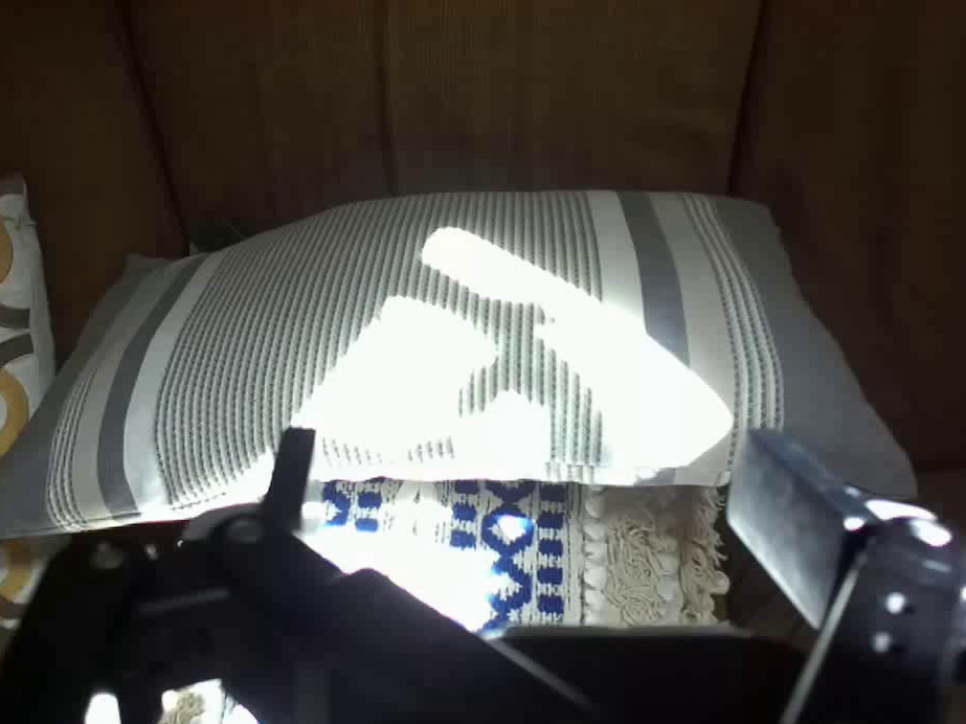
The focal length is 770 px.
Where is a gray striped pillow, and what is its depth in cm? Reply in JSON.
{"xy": [557, 336], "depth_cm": 48.0}
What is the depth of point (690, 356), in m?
0.455
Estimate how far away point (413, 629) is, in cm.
8.8
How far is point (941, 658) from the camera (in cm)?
8.4
